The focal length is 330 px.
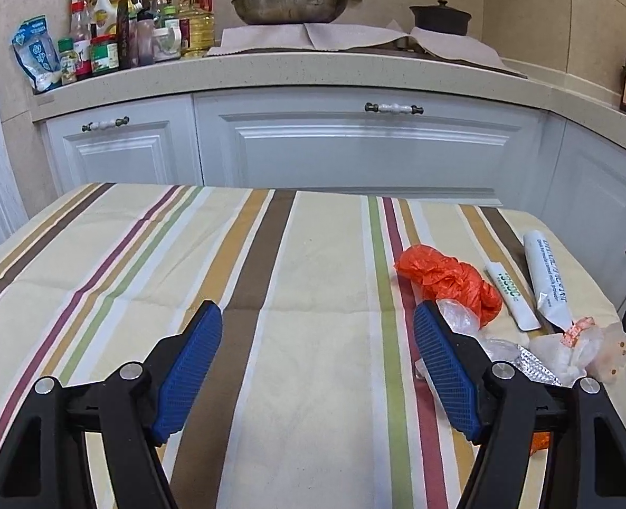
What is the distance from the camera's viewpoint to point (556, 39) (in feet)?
1.831

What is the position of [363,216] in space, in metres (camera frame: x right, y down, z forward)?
(0.060, -0.045, 0.385)

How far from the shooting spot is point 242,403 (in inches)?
7.58

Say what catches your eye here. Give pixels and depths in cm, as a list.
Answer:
- wok [291, 4]: 57.9 cm
- counter [264, 67]: 50.4 cm
- striped tablecloth [159, 284]: 28.1 cm
- crumpled orange bag [450, 279]: 22.2 cm
- dark pot [439, 20]: 66.2 cm
- small white sachet [513, 297]: 25.4 cm

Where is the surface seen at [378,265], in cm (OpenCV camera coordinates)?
(6.2, 1.1, 30.9)

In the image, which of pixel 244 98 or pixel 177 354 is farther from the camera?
pixel 244 98

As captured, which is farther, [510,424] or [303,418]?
[303,418]

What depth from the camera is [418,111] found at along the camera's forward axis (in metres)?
0.557

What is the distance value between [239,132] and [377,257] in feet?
1.375

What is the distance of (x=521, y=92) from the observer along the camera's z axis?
53.2 cm

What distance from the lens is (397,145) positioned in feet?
2.041

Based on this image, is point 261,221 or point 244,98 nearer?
point 261,221

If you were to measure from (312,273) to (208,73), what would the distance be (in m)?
0.438

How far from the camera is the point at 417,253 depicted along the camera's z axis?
0.264m

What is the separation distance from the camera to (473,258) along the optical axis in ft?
1.034

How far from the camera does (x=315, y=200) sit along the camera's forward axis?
416mm

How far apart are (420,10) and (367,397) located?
0.931 metres

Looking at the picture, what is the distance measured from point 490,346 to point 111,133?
2.366 ft
